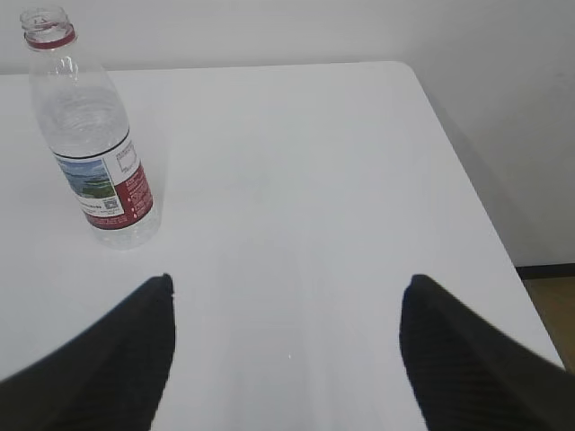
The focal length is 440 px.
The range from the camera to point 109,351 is eight centimetres.
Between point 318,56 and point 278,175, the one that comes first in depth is point 278,175.
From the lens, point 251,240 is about forty-five centimetres away.
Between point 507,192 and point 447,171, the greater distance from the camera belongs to point 507,192.
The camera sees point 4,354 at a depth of thirty-six centimetres.
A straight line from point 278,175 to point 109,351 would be forty-five centimetres long.
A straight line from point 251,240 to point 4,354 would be twenty-three centimetres long.
